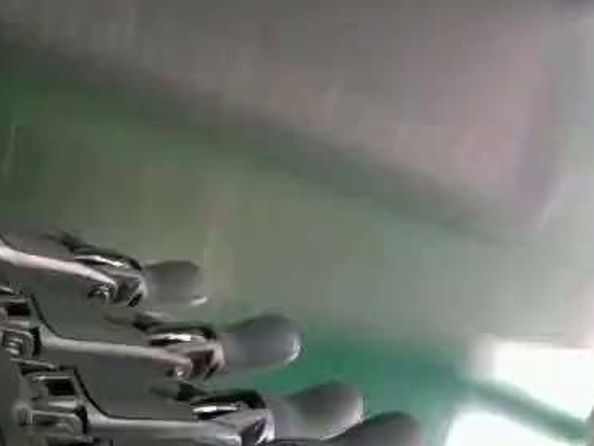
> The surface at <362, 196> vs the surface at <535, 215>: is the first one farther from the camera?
No.
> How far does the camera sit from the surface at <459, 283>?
432 mm.
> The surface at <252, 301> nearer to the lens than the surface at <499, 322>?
Yes.
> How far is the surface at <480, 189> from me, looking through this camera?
407 mm.
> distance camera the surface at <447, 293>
429 mm.
